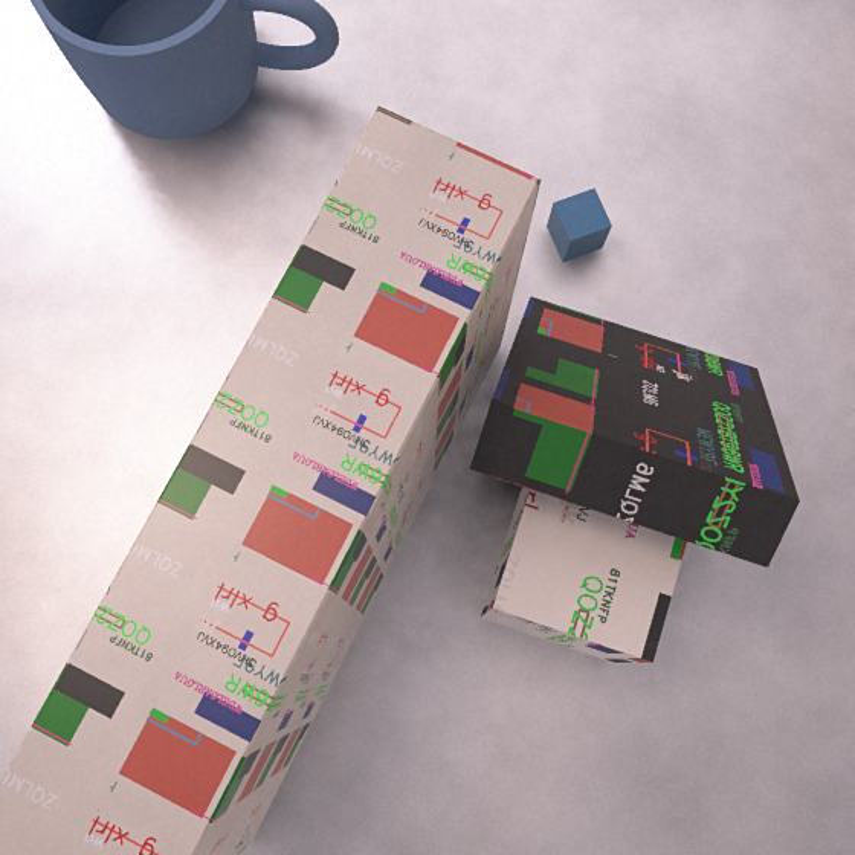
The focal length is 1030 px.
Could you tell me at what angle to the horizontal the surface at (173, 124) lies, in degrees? 85
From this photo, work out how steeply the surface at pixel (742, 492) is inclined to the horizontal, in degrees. 36
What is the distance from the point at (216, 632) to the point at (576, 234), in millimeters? 240
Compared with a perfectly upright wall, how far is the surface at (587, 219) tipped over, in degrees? 90
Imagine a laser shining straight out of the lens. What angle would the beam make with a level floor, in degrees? 77
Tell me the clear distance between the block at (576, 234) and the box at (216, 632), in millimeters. 47
